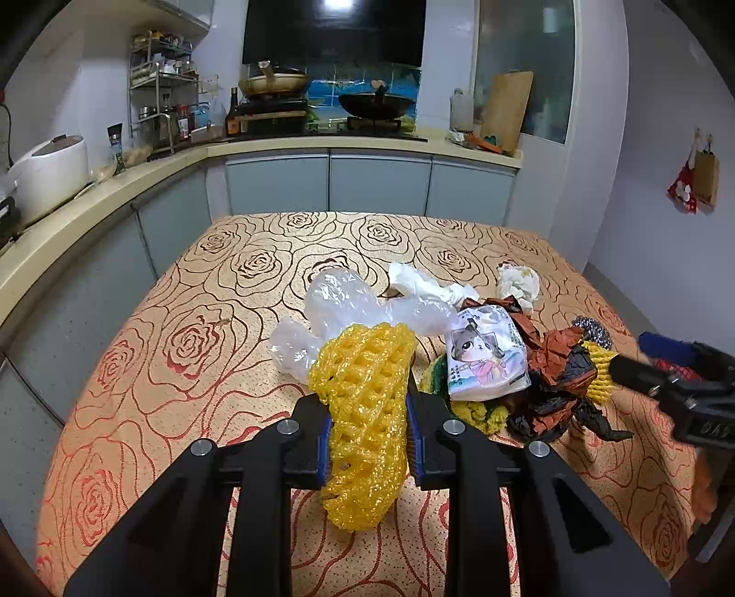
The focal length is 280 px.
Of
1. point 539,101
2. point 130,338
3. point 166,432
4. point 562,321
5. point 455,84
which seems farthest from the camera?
point 455,84

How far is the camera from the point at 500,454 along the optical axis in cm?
6.8

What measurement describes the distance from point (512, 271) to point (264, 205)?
86.7 centimetres

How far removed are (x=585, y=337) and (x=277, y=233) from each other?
17.07 inches

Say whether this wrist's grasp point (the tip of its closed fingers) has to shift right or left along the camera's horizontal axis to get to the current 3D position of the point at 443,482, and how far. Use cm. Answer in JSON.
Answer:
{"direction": "right", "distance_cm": 2.1}

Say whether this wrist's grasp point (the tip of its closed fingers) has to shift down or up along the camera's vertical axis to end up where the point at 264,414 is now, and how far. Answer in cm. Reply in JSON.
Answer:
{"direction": "down", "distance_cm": 4.3}

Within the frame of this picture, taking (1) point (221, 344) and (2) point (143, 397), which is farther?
(1) point (221, 344)

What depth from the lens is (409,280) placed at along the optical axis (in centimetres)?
27.0

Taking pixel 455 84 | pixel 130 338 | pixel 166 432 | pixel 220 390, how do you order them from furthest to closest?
pixel 455 84
pixel 130 338
pixel 220 390
pixel 166 432

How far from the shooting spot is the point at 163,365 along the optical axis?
0.203 m

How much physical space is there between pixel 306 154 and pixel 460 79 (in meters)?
1.047

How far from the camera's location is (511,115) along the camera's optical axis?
0.853 meters

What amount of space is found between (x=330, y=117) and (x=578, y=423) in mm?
1515

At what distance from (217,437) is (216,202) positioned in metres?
0.953

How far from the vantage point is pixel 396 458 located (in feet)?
0.284

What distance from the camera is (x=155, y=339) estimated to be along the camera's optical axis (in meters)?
0.225

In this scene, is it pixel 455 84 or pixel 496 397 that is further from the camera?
pixel 455 84

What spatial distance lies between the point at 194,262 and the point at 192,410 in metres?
0.244

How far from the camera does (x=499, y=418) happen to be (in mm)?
170

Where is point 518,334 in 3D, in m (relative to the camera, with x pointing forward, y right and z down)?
(0.183, 0.109, 0.021)

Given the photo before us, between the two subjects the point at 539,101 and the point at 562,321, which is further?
the point at 539,101

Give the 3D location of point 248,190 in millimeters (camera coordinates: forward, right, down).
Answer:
(869, -414, -401)

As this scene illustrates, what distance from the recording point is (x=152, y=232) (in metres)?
0.507

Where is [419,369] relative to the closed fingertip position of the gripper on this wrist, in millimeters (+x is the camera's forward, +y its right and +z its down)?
(96, 44, 18)

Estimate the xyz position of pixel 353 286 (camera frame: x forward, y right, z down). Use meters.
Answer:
(0.189, -0.009, -0.012)

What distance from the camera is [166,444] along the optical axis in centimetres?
14.7

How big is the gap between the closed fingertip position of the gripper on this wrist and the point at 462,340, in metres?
0.084
